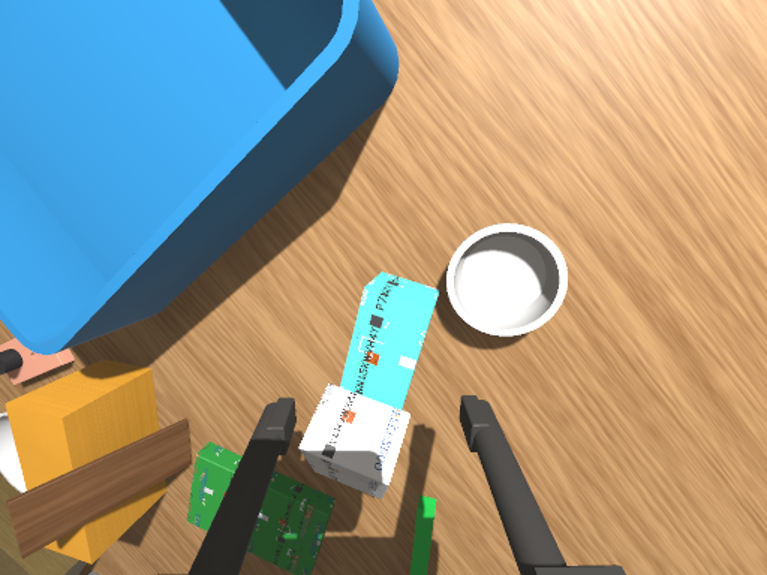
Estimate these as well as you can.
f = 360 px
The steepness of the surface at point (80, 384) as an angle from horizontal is 90 deg.
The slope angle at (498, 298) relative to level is 0 deg.
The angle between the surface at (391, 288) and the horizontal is 89 deg.
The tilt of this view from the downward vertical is 20 deg.
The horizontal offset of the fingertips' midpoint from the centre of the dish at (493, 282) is 8 centimetres.
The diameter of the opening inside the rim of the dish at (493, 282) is 6 centimetres.
